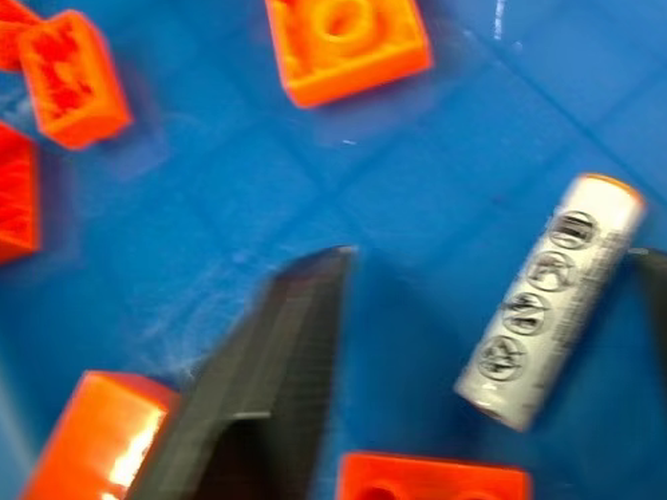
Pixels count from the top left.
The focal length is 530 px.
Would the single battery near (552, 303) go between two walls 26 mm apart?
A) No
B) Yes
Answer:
B
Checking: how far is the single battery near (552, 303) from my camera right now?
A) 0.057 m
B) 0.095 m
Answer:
B
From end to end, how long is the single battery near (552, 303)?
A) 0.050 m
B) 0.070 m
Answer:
A
